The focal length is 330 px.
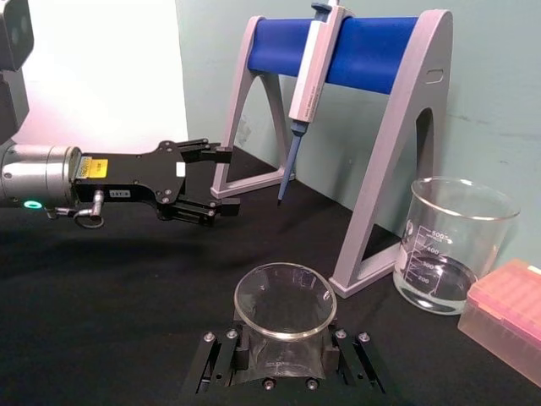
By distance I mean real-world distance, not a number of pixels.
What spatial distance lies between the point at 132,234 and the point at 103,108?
62.7 centimetres

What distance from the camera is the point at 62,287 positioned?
0.355 meters

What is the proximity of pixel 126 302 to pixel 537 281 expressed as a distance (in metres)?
0.397

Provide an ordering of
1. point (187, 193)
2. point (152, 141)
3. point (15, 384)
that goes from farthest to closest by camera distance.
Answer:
point (152, 141) → point (187, 193) → point (15, 384)

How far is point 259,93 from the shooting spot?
2.249 ft

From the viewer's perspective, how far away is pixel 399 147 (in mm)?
307

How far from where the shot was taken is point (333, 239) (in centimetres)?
45.6

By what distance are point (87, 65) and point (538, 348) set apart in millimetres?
1027

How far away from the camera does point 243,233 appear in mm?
463

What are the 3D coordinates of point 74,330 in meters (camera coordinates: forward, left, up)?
(0.304, 0.178, -0.117)

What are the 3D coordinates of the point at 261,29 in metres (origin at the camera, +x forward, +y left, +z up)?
(0.463, 0.009, 0.243)

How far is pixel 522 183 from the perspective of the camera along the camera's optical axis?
330 millimetres

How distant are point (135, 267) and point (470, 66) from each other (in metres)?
0.428

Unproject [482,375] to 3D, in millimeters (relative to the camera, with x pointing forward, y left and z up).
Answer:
(277, -180, -145)

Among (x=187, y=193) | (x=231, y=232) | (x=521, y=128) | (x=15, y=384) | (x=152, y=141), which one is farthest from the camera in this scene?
(x=152, y=141)

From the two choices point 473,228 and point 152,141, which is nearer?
point 473,228

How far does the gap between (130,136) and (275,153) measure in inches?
21.08

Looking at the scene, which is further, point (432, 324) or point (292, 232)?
point (292, 232)

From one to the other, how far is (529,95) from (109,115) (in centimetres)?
94.9

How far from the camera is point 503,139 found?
1.098 feet

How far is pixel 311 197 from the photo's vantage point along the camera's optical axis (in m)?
0.572

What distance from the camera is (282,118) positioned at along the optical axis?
56.5 centimetres

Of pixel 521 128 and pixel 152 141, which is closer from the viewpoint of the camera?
pixel 521 128
